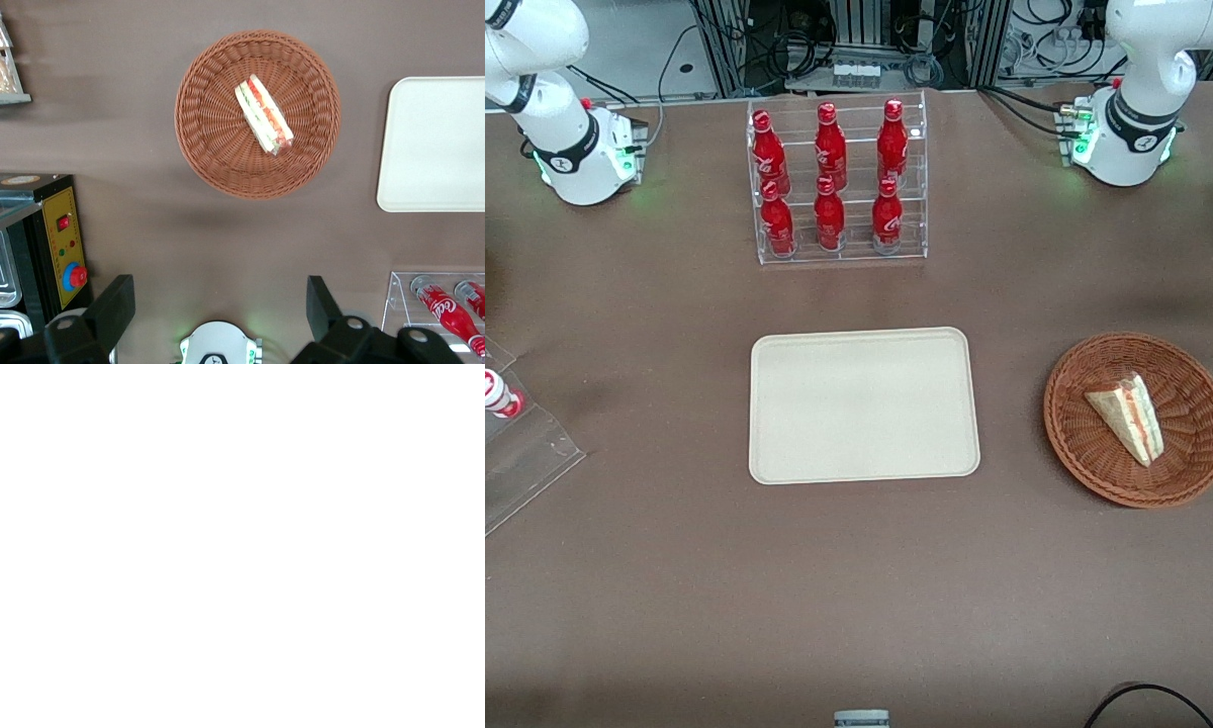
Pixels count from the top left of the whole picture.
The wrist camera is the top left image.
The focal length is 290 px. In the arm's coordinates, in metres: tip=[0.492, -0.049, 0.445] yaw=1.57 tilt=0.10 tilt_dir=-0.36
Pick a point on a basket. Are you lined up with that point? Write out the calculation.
Basket: pixel (204, 152)
Spot straight below the gripper: (244, 156)
Error right in the picture ≈ -0.076 m
Error up in the picture ≈ 0.012 m
Picture right, in the arm's axes = (cos(yaw), sin(yaw)) = (cos(1.57), sin(1.57)) = (0.001, 1.000)
Picture up, in the arm's axes = (-sin(yaw), cos(yaw)) = (-1.000, 0.001)
Move = error right · picture right + error up · picture up = -0.076 · (0.001, 1.000) + 0.012 · (-1.000, 0.001) = (-0.012, -0.076) m
Goal = tip + move = (0.492, -0.049) + (-0.012, -0.076) = (0.480, -0.125) m
Length of the move = √((-0.012)² + (-0.076)²) = 0.077 m
Lined up (within 0.02 m)? 0.077 ≥ 0.02, so no
